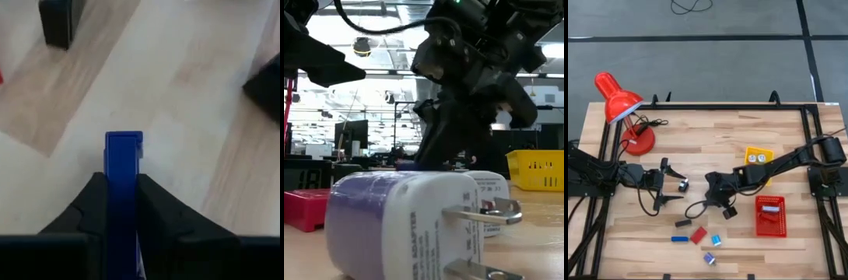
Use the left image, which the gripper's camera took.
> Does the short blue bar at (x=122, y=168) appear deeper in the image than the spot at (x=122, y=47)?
Nope.
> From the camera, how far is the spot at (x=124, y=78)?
6.3 inches.
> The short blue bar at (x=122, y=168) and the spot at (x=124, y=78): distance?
3.0 inches.
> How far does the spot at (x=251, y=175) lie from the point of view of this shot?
6.3 inches.
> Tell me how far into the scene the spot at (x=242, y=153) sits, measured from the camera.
6.4 inches.
